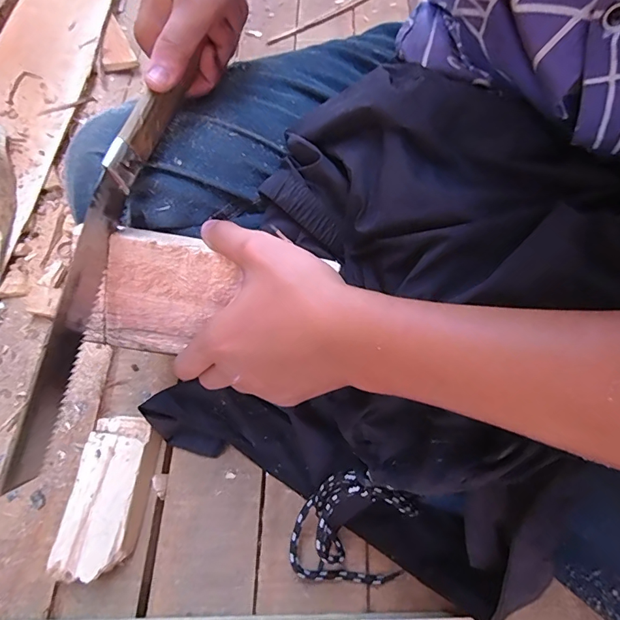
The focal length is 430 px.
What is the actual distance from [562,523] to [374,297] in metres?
0.141

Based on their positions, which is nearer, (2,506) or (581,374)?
(581,374)

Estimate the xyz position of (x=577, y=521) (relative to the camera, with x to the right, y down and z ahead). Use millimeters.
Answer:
(127, 101, 203)

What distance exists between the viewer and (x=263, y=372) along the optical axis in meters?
0.249

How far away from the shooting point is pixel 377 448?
26.4cm

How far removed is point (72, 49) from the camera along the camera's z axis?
1.952 feet

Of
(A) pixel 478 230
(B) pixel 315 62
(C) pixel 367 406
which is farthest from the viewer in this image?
(B) pixel 315 62

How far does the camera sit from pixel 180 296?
0.888 feet

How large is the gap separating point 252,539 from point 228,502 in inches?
1.39

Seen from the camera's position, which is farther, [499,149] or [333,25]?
[333,25]

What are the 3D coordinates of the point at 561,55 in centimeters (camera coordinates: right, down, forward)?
(12.7, -12.8, 21.5)

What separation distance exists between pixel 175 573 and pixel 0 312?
0.315 meters

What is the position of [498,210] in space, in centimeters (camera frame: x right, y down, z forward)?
(10.2, -5.4, 23.2)

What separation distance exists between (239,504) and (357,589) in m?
0.116

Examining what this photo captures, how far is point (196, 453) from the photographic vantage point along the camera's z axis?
38.0 cm

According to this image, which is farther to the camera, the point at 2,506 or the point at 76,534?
the point at 2,506

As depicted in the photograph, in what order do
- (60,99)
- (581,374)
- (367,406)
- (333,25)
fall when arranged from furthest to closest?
(333,25), (60,99), (367,406), (581,374)

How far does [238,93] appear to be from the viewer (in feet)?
0.976

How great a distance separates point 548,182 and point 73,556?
41.1 centimetres

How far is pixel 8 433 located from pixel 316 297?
0.353m

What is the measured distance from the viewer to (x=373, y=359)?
206 mm

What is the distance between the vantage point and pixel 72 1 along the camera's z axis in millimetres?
640

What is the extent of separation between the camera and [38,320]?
1.448ft
